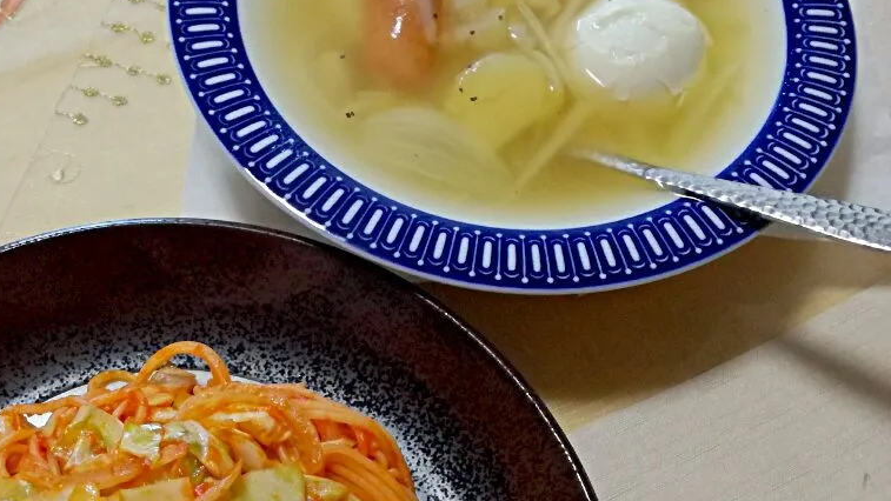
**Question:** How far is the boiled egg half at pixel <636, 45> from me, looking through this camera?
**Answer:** 519 mm

